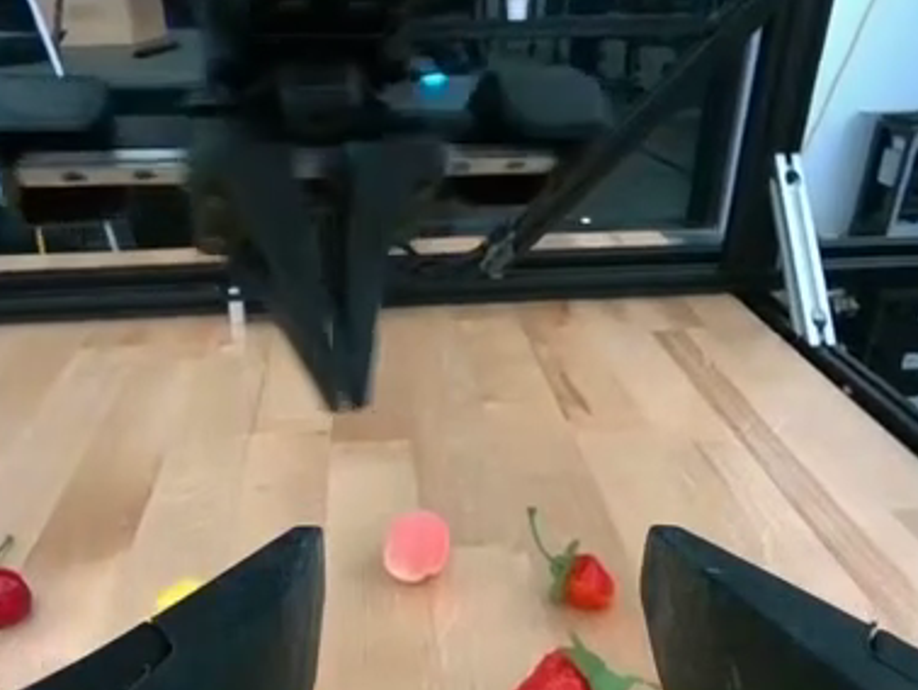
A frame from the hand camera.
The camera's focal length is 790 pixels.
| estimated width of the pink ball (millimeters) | 29 |
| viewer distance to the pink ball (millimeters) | 346 |
